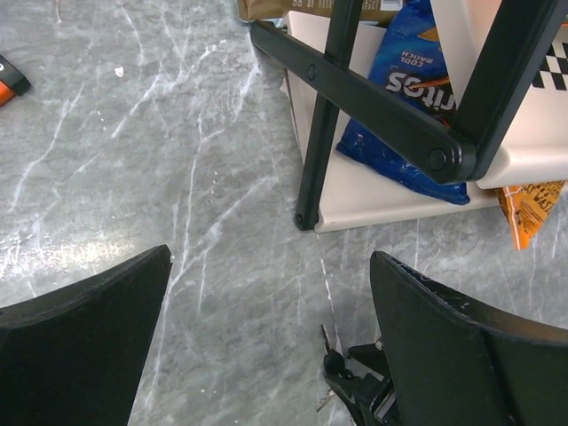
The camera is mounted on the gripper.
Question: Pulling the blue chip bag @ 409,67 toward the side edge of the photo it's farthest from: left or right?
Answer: Left.

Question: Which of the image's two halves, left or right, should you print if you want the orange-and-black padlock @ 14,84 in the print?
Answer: Left.

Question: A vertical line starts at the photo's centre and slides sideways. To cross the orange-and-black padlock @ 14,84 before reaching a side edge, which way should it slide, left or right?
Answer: Left.

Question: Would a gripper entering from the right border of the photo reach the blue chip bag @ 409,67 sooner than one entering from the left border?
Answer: Yes.

